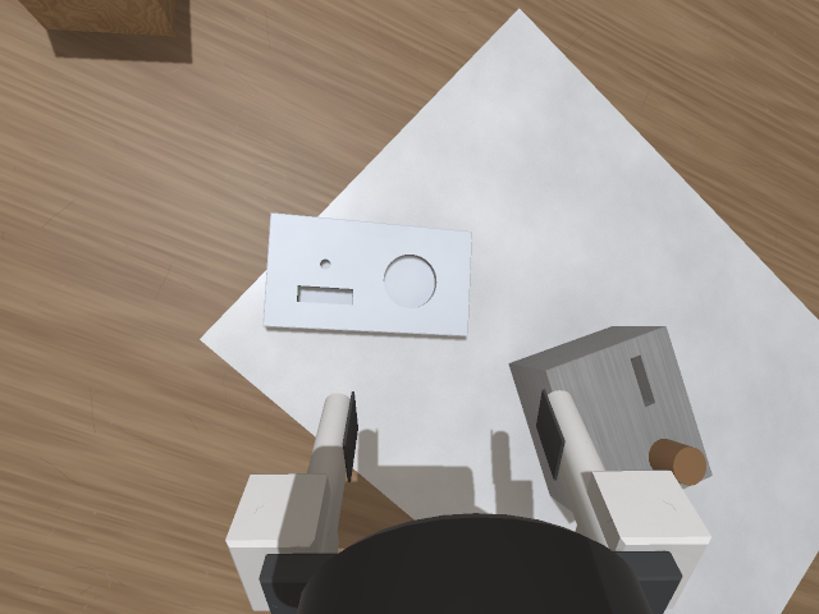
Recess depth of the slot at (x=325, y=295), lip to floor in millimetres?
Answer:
7
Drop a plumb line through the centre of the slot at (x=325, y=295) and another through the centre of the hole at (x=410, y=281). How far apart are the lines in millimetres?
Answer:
48
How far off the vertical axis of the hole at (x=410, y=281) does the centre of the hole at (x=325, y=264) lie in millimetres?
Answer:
48
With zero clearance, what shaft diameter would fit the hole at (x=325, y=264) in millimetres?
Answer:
6
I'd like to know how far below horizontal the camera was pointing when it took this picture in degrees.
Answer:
79
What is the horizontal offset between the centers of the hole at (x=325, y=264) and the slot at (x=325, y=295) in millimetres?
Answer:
17
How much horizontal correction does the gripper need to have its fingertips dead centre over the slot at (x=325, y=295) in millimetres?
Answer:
61
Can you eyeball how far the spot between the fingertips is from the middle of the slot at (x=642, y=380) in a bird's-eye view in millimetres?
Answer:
123
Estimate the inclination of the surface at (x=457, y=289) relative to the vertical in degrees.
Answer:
90
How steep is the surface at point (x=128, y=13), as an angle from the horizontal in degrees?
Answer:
90
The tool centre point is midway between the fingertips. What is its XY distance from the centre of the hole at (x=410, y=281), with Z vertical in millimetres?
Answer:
54
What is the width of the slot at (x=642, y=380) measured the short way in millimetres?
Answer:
6
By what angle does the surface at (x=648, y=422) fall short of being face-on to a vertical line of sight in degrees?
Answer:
0
